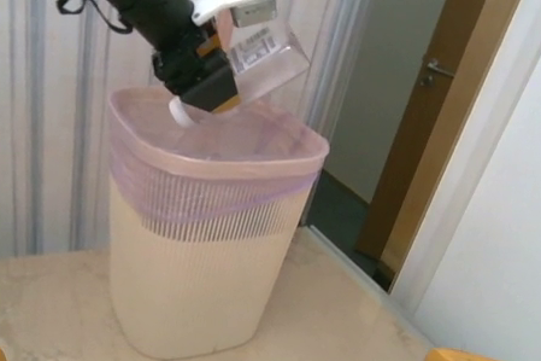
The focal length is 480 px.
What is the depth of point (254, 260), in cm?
57.9
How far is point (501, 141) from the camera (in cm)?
72.0
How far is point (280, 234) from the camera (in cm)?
58.1
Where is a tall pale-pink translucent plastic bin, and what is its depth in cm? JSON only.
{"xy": [189, 275], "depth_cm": 55.4}
